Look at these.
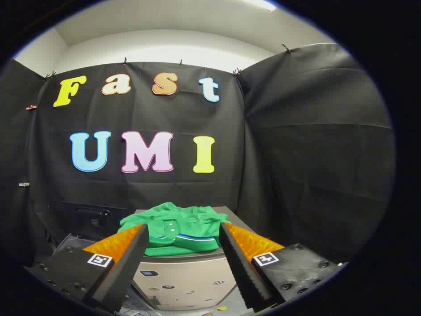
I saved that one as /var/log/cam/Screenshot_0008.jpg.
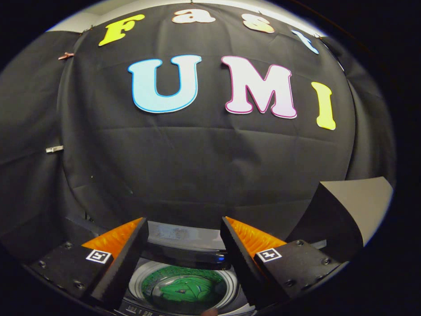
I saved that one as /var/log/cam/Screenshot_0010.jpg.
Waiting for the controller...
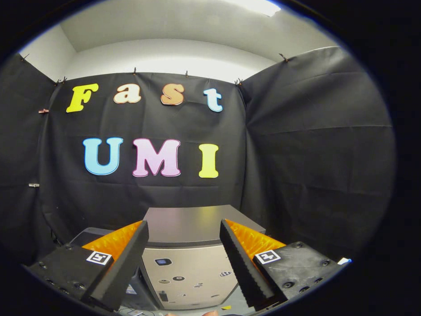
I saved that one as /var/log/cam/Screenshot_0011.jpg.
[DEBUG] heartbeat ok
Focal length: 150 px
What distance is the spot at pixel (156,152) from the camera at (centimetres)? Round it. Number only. 103
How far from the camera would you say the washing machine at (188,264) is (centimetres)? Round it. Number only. 32
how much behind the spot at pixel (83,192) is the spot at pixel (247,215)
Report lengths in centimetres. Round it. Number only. 33
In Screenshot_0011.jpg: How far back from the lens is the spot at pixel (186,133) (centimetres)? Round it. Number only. 113
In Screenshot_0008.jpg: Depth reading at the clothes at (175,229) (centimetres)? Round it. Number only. 34
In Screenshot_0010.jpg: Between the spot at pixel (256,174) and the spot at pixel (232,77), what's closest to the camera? spot at pixel (232,77)
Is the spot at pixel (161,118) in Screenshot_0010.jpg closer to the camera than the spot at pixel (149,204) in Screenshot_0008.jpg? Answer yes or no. yes
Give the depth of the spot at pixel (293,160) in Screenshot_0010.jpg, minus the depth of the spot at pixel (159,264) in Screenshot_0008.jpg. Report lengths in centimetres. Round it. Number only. 42
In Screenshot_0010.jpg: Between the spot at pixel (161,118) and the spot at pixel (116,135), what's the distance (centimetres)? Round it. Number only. 24
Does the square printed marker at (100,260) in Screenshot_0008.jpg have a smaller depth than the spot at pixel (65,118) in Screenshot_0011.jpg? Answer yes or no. yes
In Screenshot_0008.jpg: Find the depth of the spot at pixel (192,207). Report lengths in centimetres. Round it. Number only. 53
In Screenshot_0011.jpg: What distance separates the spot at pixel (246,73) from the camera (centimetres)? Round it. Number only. 137
